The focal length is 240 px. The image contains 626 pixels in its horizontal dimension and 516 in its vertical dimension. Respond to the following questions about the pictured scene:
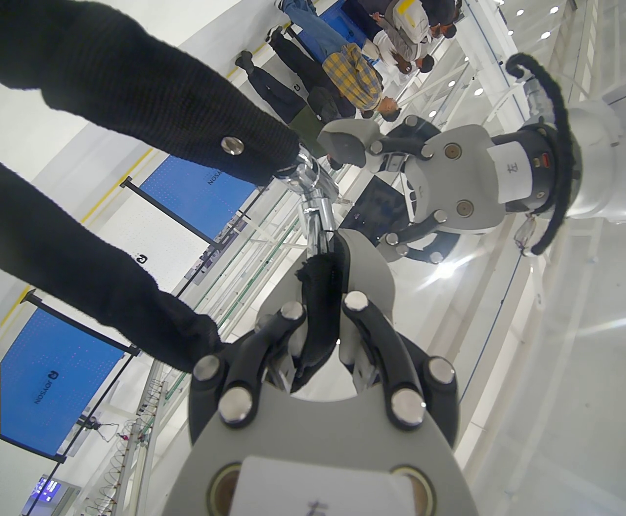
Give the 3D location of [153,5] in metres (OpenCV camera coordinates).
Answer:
(-0.263, -0.366, 0.309)

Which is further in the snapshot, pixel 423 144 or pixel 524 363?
pixel 524 363

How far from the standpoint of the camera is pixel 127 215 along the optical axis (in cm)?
229.4

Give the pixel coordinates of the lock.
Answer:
(313, 195)

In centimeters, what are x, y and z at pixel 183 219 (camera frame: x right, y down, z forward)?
(-154.2, -29.6, 249.1)

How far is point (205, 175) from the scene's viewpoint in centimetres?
261.4

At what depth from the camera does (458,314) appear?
9.292 ft

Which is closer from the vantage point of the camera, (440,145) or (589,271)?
(440,145)

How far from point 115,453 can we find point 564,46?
34.992ft

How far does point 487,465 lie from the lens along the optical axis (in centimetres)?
199.9

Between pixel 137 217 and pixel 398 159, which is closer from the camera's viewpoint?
pixel 398 159

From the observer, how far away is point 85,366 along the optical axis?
2.166 metres

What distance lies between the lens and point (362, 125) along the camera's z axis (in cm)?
15.8

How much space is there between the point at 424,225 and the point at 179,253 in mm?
2810

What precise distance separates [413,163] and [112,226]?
10.104 ft

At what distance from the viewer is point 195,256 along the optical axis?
8.175 feet

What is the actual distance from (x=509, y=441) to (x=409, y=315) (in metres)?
1.528

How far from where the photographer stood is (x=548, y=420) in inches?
75.93
